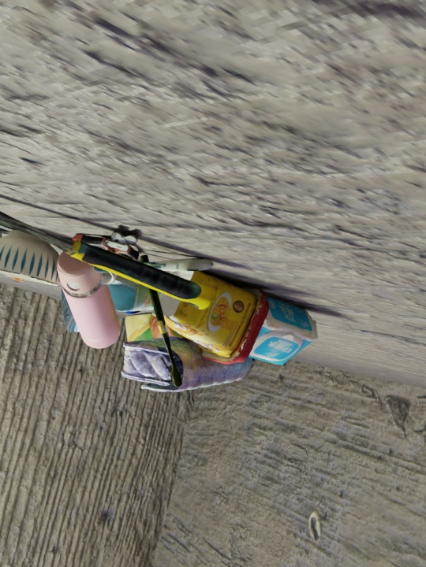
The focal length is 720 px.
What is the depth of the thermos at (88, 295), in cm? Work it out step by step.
Edge pixels: (65, 252), (105, 348)
Real size across the view ≈ 15.4 cm
Size in pixels = √((105 - 65)² + (348 - 252)²) = 104 px
Depth = focal length × real size / size in pixels = 720 × 15.4 / 104 = 106.6 cm
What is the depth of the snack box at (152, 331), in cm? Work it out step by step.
Edge pixels: (126, 332), (244, 360)
Real size across the view ≈ 22.3 cm
Size in pixels = √((244 - 126)² + (360 - 332)²) = 121 px
Depth = focal length × real size / size in pixels = 720 × 22.3 / 121 = 132.7 cm
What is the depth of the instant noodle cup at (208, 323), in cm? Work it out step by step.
Edge pixels: (170, 298), (248, 326)
Real size across the view ≈ 11.7 cm
Size in pixels = √((248 - 170)² + (326 - 298)²) = 83 px
Depth = focal length × real size / size in pixels = 720 × 11.7 / 83 = 101.5 cm
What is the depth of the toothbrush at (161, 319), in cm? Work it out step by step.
Edge pixels: (147, 255), (174, 388)
Real size across the view ≈ 18.4 cm
Size in pixels = √((174 - 147)² + (388 - 255)²) = 136 px
Depth = focal length × real size / size in pixels = 720 × 18.4 / 136 = 97.4 cm
